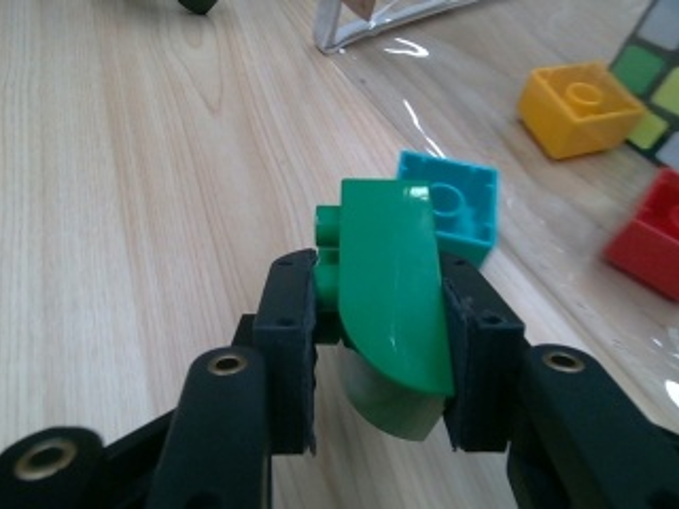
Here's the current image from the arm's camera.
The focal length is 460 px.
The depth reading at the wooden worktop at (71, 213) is 0.16 metres.
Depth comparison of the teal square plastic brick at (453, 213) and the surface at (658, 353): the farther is the surface at (658, 353).
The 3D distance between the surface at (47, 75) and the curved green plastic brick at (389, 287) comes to 0.20 metres.
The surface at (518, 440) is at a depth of 0.07 metres.
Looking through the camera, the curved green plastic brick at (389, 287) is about 0.08 metres away.
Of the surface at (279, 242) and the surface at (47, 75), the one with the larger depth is the surface at (47, 75).
